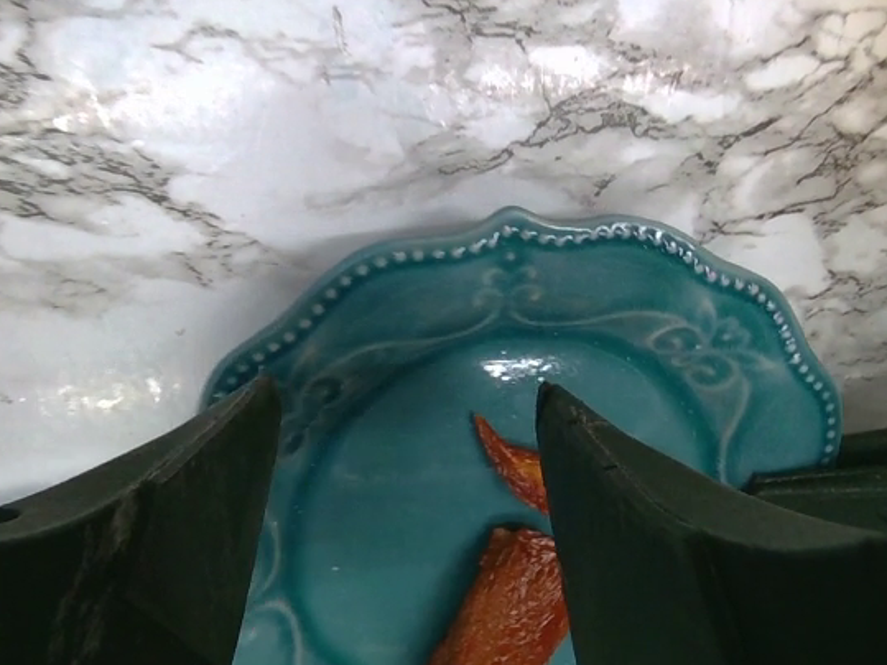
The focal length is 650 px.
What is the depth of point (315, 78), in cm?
16.4
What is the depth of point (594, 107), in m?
0.180
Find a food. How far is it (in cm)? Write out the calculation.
Pixel: (509, 627)
Edge pixels: (460, 611), (551, 655)
Apparent size = √((551 - 460)² + (655 - 611)²) = 101 px
Physical size ≈ 3.1 cm
Distance from the camera = focal length · physical size / apparent size = 650 · 3.1 / 101 = 20.0 cm
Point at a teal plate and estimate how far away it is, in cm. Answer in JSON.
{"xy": [431, 331], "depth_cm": 16.7}
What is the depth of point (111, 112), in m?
0.156
